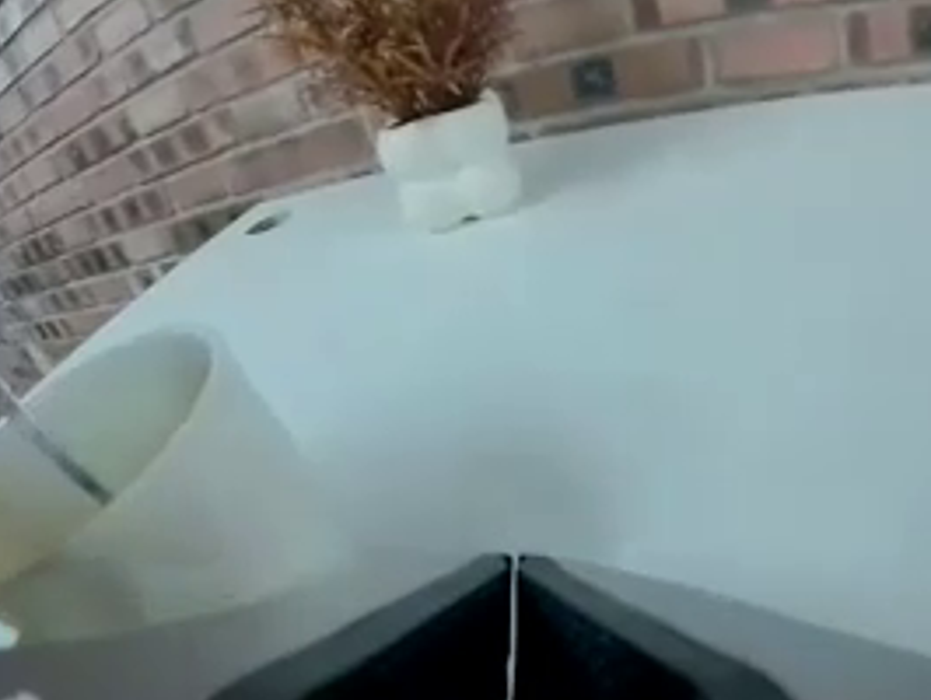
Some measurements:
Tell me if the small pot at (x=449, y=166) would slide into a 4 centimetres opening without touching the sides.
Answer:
No
